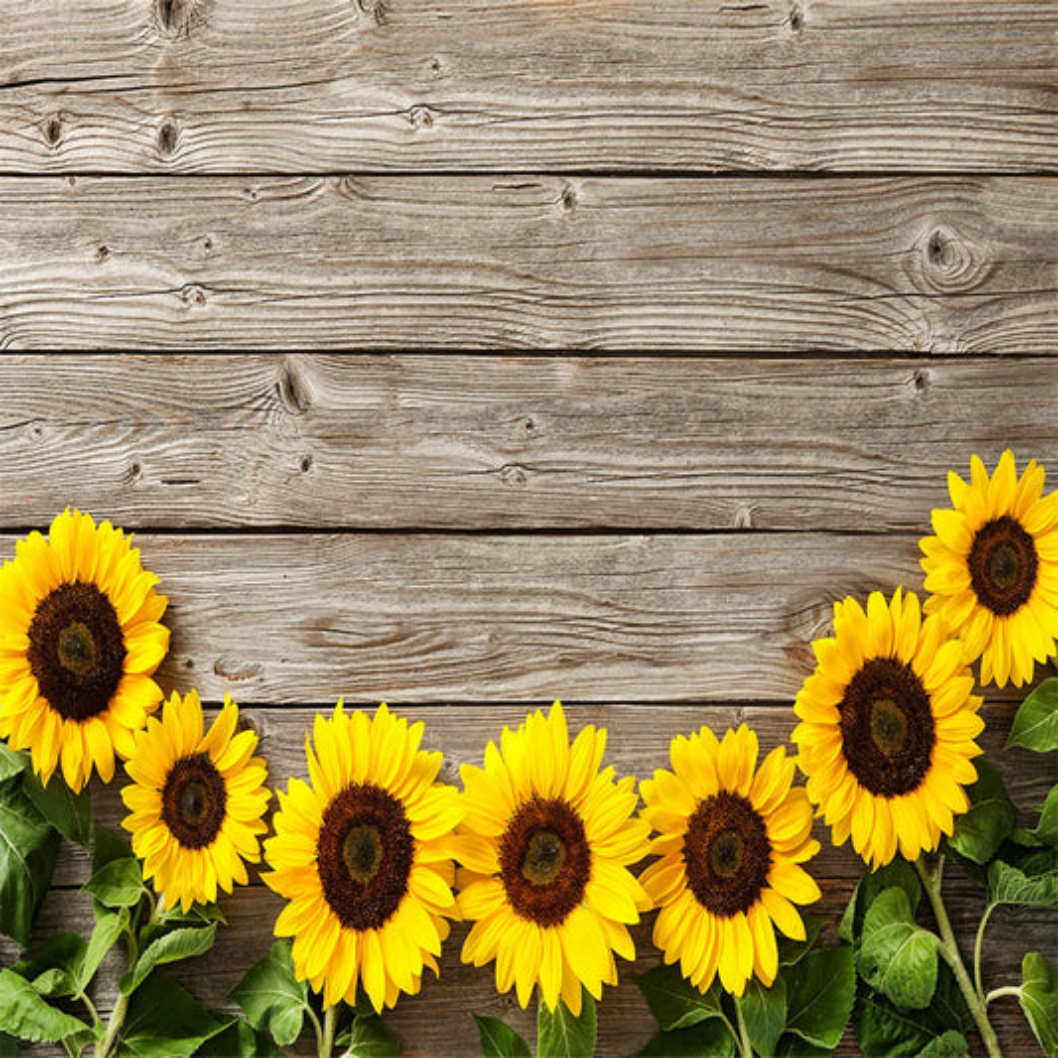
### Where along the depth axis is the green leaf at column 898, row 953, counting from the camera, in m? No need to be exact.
0.81

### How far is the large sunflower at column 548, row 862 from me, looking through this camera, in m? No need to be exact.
0.79

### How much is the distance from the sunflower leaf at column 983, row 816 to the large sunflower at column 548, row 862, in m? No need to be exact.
0.23

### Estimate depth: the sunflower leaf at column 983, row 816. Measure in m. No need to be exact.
0.82

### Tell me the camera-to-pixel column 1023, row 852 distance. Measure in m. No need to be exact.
0.83

